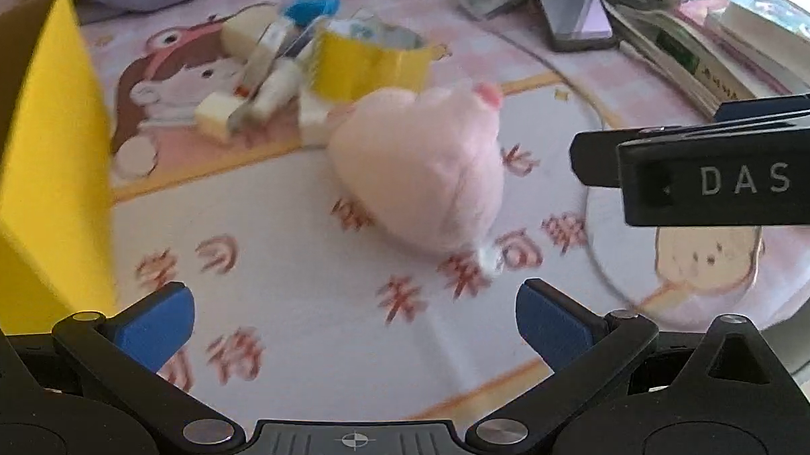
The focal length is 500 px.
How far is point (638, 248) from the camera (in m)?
0.265
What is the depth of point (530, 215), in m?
0.287
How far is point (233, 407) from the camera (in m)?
0.208
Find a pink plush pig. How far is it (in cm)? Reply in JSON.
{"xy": [420, 159], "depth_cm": 22.7}
